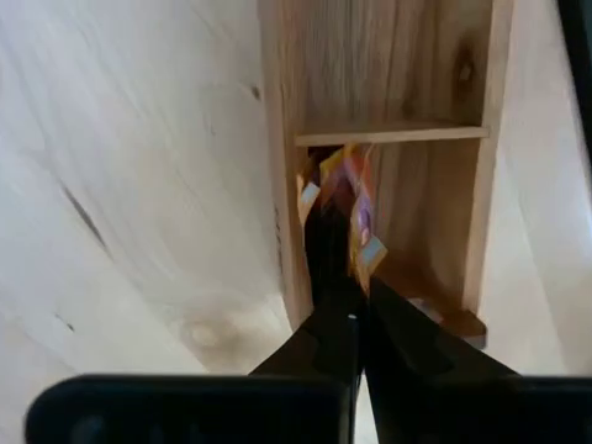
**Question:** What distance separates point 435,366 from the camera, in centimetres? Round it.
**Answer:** 6 centimetres

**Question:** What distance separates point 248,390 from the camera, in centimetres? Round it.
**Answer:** 3 centimetres

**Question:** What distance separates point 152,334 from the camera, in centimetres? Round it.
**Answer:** 19 centimetres

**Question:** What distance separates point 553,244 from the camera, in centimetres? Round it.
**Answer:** 22 centimetres

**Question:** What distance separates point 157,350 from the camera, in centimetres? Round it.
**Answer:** 20 centimetres

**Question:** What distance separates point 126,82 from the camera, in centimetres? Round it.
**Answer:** 16 centimetres

